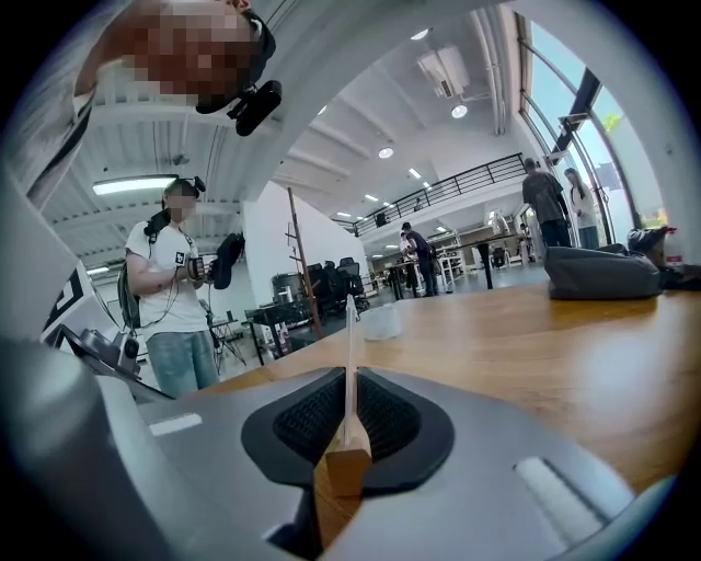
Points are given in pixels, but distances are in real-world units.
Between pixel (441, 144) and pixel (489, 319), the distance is 19.7 feet.
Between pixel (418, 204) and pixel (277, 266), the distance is 16.6 feet.
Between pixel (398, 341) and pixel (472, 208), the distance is 18.8 feet.
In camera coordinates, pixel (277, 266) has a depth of 9.2 feet.
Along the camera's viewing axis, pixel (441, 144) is 12.3 feet out.
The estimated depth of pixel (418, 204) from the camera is 17.1 feet.
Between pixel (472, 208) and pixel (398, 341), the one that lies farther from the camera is pixel (472, 208).
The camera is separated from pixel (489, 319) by 1.0 feet.
